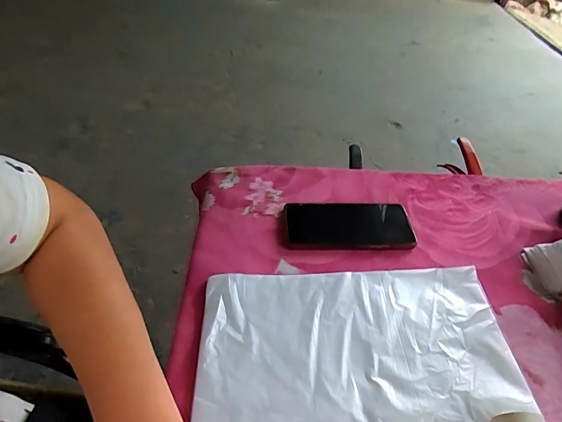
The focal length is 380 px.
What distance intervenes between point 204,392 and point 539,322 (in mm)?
355

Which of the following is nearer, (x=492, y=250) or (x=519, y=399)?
(x=519, y=399)

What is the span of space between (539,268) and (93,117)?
139.1cm

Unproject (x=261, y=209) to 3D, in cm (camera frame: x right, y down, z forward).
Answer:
(-2.7, -0.2, 52.1)

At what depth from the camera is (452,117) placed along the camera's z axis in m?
1.711

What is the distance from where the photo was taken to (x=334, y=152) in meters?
1.696

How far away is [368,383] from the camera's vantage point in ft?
1.158

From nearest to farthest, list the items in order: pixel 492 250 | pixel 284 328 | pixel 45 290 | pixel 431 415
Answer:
pixel 45 290
pixel 431 415
pixel 284 328
pixel 492 250

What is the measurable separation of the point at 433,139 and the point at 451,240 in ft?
4.436

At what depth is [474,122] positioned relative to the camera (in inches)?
67.49

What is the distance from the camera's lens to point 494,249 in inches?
19.10

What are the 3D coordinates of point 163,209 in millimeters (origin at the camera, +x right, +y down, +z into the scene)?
(-423, -5, 1375)

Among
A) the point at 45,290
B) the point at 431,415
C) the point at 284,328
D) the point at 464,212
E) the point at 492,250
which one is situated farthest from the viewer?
the point at 464,212

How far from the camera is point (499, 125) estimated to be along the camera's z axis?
67.17 inches

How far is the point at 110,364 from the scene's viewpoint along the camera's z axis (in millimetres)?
284

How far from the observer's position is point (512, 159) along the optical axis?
1.659m

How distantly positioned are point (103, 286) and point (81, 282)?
0.018 m

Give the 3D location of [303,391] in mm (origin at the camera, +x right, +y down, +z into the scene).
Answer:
(20, 164, 347)

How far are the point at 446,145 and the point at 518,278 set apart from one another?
1.404 m

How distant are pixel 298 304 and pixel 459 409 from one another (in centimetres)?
17.4

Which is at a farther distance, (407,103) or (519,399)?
(407,103)

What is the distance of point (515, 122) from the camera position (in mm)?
1705

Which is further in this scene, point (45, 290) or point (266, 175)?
point (266, 175)
